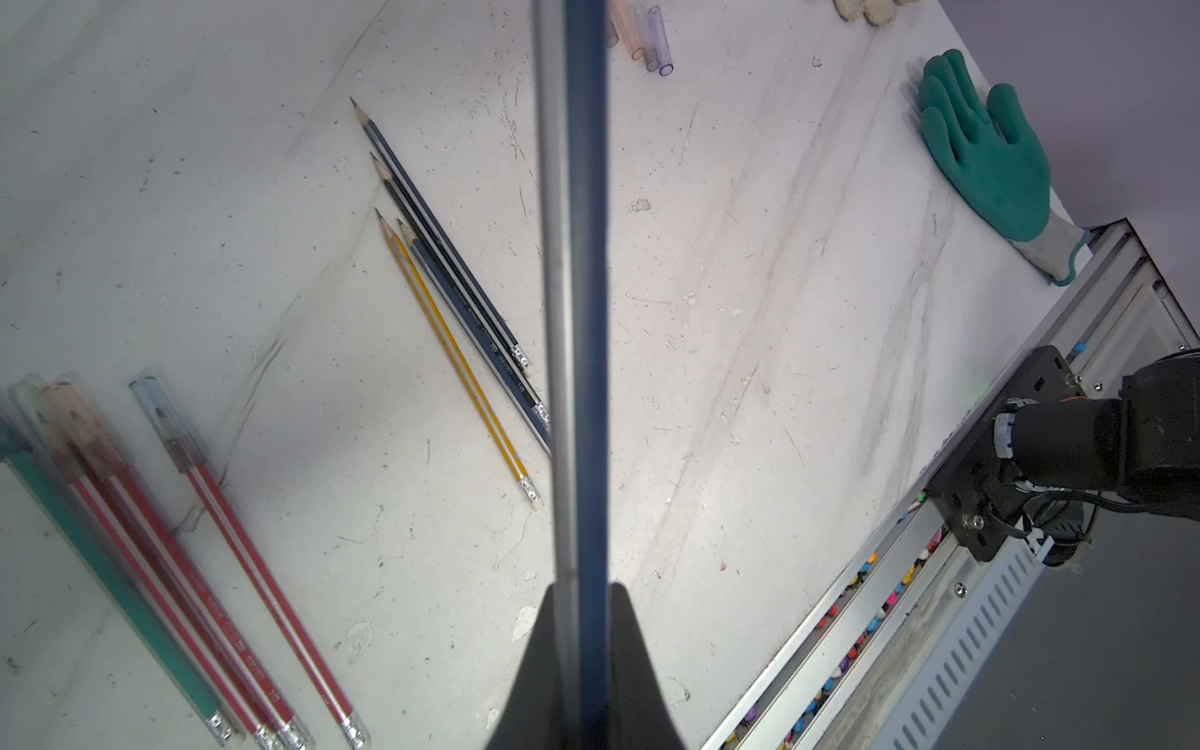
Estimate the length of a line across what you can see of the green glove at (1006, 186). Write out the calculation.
Real span ≈ 23.6 cm
Edge pixels: (937, 55), (1058, 284)
Apparent span = √((1058 − 937)² + (284 − 55)²) = 259 px
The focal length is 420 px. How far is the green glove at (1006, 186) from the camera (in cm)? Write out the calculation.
Distance from the camera = focal length × real span ÷ apparent span = 420 × 23.6 ÷ 259 = 38.3 cm
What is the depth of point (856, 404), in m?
0.33
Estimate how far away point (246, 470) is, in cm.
21.4
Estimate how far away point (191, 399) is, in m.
0.21
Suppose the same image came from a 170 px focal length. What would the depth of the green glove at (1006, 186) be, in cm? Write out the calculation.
Distance from the camera = focal length × real span ÷ apparent span = 170 × 23.6 ÷ 259 = 15.5 cm
